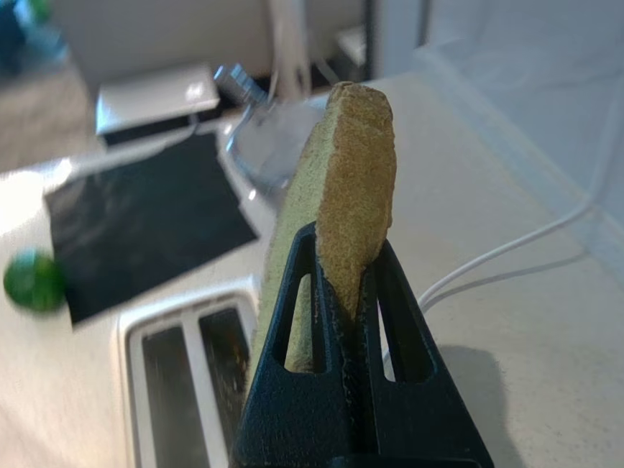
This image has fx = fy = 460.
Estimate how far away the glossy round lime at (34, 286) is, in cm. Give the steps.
True span ≈ 7.4 cm
Opposite edges: (34, 250), (34, 310)
Apparent span = 310 - 250 = 60 px
Depth = focal length · true span / apparent span = 460 · 7.4 / 60 = 56.7 cm
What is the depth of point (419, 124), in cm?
73.6
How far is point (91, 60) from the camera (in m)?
2.038
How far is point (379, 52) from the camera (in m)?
0.968
